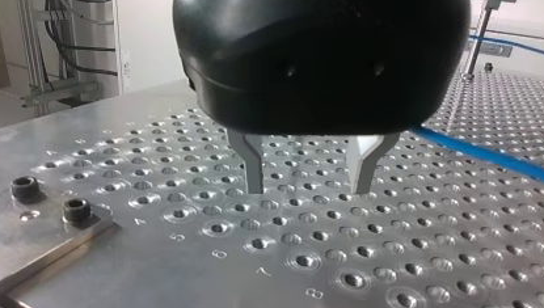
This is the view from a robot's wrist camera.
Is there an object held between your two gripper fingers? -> No, there is nothing held between my fingers.
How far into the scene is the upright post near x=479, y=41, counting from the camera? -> 530 mm
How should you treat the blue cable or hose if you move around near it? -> Keep clear of it and avoid snagging, pinching or pulling it.
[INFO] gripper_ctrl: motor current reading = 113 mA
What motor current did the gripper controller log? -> 113 mA
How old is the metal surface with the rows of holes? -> I can't tell its age from a photo.
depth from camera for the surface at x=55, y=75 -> 1935 mm
